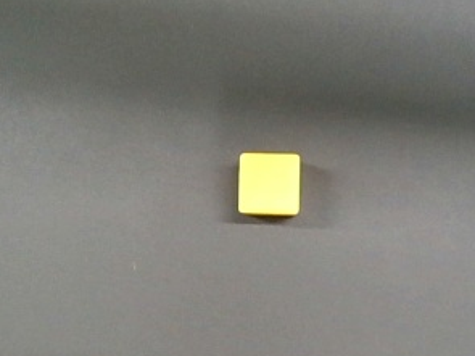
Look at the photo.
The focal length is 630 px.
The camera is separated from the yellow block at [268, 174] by 20.5 in.
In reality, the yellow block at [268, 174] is 2.0 in wide.
